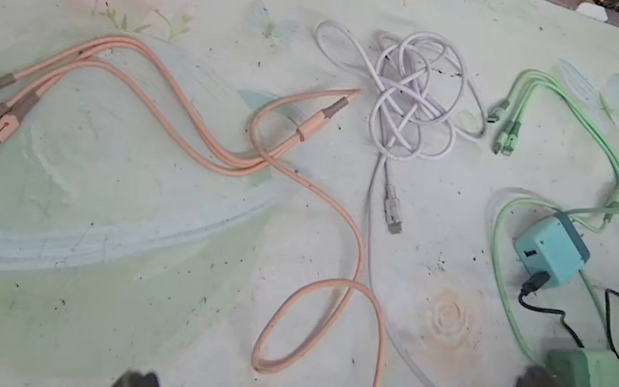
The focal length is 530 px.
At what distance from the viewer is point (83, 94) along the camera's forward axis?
0.33 meters

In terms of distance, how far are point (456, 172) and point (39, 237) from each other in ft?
0.97

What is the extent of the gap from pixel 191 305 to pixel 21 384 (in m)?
0.09

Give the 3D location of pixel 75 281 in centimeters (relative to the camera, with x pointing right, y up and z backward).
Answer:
(-12.2, -4.0, -30.1)

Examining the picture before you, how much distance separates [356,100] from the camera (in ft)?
1.35

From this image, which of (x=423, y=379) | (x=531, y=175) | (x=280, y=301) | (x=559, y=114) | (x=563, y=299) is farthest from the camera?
(x=559, y=114)

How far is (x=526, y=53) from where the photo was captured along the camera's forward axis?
20.19 inches

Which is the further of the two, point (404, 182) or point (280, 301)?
point (404, 182)

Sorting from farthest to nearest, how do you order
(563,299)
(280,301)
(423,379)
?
(563,299) > (423,379) > (280,301)

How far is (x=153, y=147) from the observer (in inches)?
13.29

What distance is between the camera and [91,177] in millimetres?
318

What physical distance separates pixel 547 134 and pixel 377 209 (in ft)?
0.69

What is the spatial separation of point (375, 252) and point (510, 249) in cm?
12.5

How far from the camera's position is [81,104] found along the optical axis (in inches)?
12.86

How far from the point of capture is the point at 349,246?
37.2 cm

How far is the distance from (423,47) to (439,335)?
225mm

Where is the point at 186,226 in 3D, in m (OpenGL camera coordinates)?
(-0.073, -0.015, -0.332)

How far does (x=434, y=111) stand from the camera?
0.43 metres

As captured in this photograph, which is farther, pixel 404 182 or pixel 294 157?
pixel 404 182

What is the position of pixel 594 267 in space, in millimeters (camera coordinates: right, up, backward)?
(246, -56, -460)

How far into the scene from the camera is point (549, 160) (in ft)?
1.57

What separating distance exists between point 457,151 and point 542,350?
0.15 metres

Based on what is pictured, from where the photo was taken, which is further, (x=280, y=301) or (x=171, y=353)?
(x=280, y=301)
